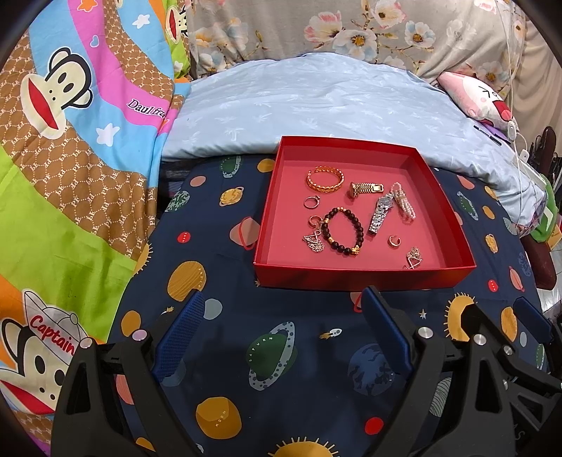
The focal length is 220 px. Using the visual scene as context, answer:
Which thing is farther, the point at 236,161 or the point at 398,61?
the point at 398,61

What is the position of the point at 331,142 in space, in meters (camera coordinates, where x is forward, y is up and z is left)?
(0.332, 0.142, -0.083)

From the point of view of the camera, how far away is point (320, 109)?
1.436 ft

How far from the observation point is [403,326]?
0.069m

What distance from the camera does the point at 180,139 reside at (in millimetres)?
376

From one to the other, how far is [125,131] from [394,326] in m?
0.526

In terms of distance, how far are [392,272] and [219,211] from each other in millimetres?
238

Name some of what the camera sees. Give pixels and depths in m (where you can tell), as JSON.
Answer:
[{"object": "shallow red box", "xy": [361, 276], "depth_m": 0.183}, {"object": "gold bangle", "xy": [325, 180]}, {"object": "silver watch", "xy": [381, 214], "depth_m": 0.270}, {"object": "cartoon monkey blanket", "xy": [69, 157]}, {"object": "pale blue blanket", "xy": [316, 104], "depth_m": 0.455}, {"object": "pearl bracelet", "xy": [404, 203]}]

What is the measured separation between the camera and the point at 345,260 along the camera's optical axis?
9.44 inches

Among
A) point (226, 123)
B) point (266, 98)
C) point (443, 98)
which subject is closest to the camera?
point (226, 123)

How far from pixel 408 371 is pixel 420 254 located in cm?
22.6

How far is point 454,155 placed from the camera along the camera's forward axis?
12.97 inches

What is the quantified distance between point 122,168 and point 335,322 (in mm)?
425

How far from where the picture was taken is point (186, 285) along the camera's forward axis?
0.229 meters

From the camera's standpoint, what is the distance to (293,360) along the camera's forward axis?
0.176m

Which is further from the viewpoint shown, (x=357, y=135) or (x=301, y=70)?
(x=301, y=70)

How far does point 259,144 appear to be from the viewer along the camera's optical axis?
0.355 m

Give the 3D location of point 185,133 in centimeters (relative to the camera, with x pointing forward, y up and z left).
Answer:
(39.3, 20.1, 20.2)
